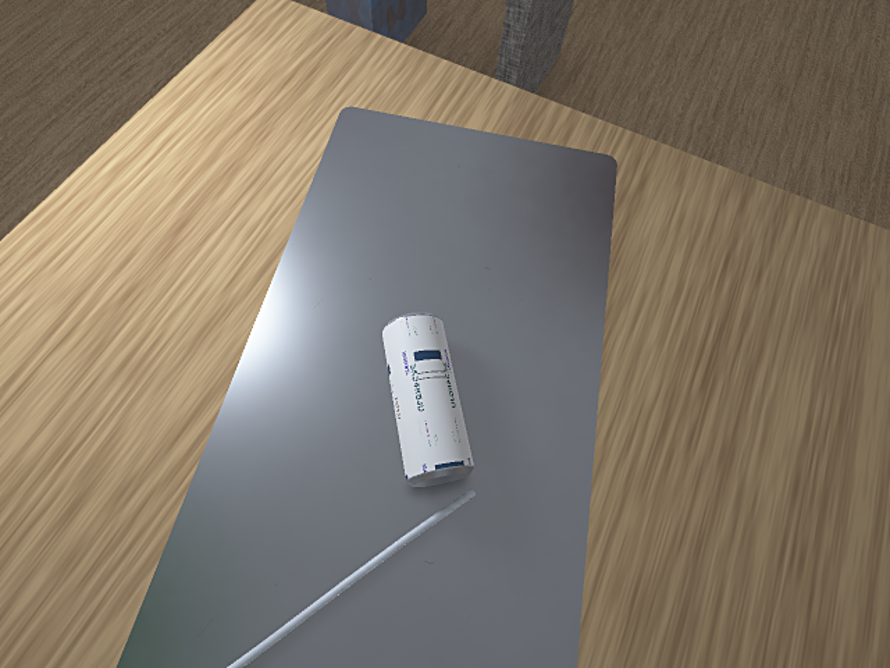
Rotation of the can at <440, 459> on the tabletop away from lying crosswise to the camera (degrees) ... 79
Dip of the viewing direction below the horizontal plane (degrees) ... 66
